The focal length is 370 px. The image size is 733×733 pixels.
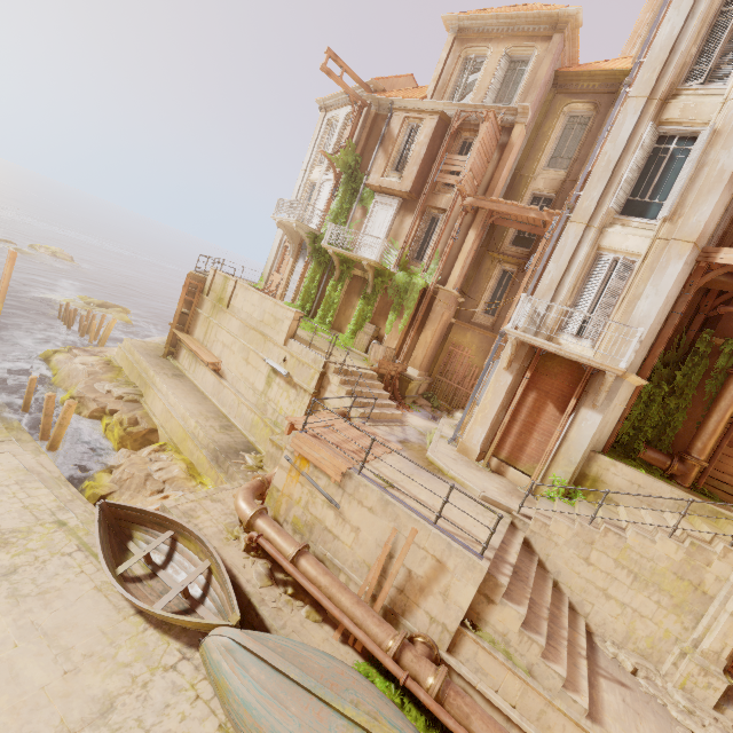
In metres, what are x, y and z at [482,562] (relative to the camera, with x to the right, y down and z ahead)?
(2.24, 3.79, 7.07)

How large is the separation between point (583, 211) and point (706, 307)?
4.95 metres

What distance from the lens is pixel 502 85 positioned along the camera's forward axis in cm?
1736

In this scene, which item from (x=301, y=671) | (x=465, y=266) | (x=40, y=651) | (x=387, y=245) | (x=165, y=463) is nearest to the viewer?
(x=301, y=671)

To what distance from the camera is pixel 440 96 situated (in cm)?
1839

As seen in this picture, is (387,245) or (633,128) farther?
(387,245)

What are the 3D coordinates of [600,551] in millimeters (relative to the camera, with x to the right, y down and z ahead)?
(5532, 4369, 8656)

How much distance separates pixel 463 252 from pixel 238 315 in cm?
1114

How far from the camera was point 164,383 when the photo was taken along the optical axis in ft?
57.2

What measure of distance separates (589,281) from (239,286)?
14817 mm

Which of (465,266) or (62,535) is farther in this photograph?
(465,266)

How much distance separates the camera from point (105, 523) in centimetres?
977

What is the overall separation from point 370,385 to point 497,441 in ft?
17.1

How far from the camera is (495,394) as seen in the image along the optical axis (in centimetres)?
1238

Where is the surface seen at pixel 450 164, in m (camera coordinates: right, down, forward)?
(4.21, -10.11, 18.33)

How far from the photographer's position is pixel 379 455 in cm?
1011

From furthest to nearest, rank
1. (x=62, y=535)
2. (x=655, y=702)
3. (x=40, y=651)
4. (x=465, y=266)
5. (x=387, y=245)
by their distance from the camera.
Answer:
(x=387, y=245), (x=465, y=266), (x=62, y=535), (x=655, y=702), (x=40, y=651)

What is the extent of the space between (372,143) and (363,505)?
19.7m

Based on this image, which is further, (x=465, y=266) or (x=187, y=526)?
(x=465, y=266)

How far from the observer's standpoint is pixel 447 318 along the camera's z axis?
1848 centimetres

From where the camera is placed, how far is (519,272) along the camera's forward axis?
17641 mm

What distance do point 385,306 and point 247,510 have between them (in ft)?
42.1

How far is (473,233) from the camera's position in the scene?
55.8ft
